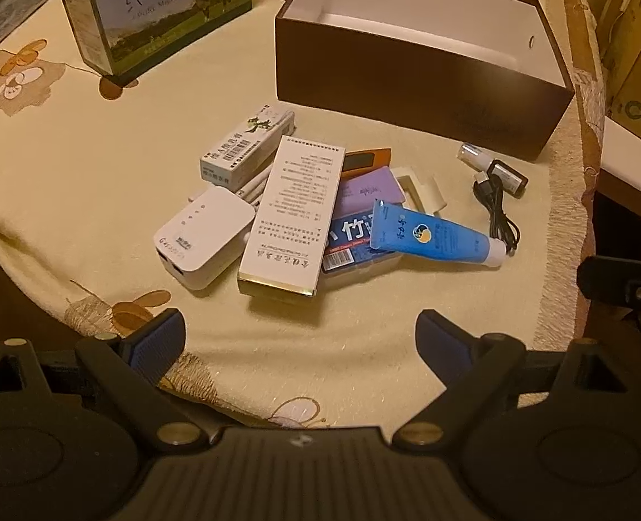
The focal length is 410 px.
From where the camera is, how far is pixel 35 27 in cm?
57.6

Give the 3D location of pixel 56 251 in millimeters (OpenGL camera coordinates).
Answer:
(-274, 3, -371)

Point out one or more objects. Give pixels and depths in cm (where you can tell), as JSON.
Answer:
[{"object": "white charger", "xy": [203, 244], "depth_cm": 33.6}, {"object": "blue tube", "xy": [430, 239], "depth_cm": 36.9}, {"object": "open brown box", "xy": [425, 55], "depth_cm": 37.9}, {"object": "black cable", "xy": [500, 217]}, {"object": "cream bedspread", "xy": [80, 172], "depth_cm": 41.9}, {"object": "purple case", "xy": [366, 194], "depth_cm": 39.0}]

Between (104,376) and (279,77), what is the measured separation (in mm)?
445

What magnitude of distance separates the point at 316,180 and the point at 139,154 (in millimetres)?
232

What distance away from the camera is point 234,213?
35.4 cm

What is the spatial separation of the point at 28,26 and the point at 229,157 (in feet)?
2.127

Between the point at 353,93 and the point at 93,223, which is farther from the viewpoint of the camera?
the point at 353,93

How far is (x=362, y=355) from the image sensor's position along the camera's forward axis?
0.345m

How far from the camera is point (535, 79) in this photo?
361 mm

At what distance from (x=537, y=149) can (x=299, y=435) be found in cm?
49.3

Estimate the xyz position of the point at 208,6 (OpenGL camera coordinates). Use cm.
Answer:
(-16.6, 37.4, -51.5)

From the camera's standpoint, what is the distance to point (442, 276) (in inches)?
15.15

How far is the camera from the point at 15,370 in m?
0.076

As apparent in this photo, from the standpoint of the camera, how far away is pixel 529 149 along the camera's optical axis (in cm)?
44.8

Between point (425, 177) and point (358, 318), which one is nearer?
point (358, 318)

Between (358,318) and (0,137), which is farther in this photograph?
(0,137)

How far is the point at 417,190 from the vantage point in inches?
15.75
